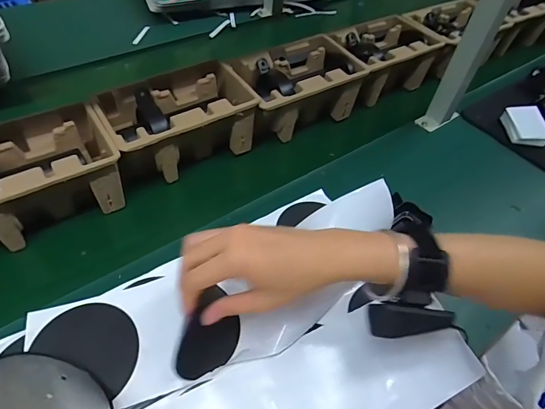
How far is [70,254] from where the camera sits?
0.558 m

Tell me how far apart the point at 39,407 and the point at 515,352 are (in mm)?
719

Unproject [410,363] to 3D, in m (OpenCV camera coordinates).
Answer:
(0.132, 0.152, 0.369)

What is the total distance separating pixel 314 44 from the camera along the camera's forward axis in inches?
28.49

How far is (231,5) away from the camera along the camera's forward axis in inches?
39.51

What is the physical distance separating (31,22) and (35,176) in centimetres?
70.6

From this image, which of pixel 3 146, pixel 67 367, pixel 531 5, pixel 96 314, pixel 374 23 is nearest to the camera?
pixel 67 367

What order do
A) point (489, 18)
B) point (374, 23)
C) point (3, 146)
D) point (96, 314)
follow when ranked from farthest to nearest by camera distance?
point (374, 23)
point (489, 18)
point (3, 146)
point (96, 314)

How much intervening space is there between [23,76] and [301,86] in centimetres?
66.8

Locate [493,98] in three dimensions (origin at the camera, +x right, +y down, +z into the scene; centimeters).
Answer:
(46.9, -22.5, 81.9)

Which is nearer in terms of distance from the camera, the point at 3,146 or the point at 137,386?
the point at 137,386

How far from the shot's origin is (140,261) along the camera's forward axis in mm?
505

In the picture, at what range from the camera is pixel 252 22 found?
3.318 feet

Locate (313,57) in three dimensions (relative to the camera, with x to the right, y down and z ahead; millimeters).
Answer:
(77, -274, 714)

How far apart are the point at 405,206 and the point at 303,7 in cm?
73.7

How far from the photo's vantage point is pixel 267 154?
0.701 metres

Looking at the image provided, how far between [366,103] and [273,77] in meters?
0.223

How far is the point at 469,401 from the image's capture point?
2.239 feet

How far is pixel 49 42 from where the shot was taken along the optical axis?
915 millimetres

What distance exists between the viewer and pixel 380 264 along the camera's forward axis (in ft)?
1.009

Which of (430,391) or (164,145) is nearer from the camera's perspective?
(430,391)

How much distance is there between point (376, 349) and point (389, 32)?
2.270 ft

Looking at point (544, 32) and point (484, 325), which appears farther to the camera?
point (544, 32)
